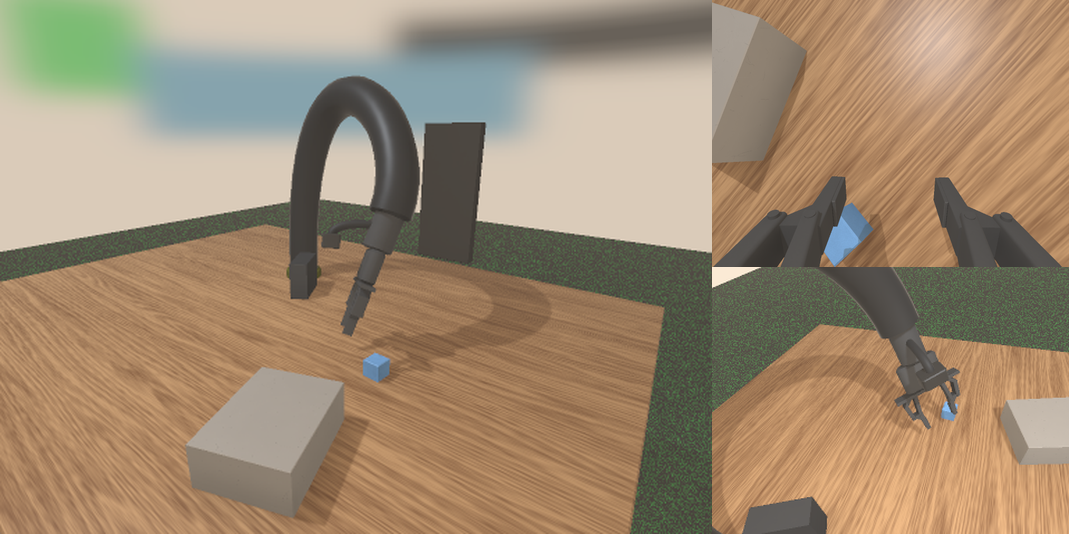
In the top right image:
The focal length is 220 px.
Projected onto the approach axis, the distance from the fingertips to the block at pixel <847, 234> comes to 1.7 cm.
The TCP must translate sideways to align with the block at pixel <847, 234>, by 3.2 cm left.
